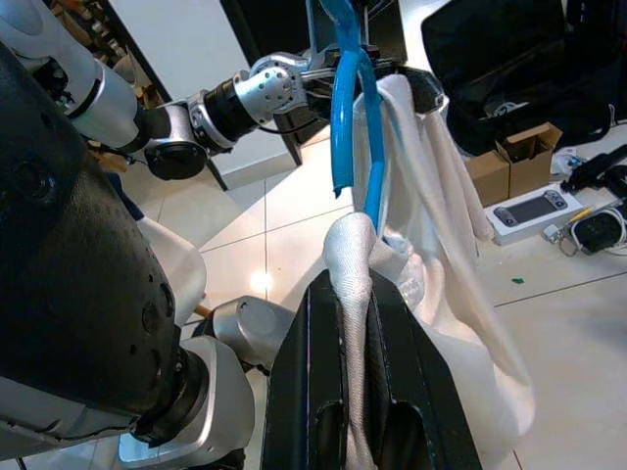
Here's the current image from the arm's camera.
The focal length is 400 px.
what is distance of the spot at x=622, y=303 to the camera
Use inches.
36.2 inches

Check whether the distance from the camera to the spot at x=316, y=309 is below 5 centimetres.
No

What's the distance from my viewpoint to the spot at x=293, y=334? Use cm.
7.6 centimetres

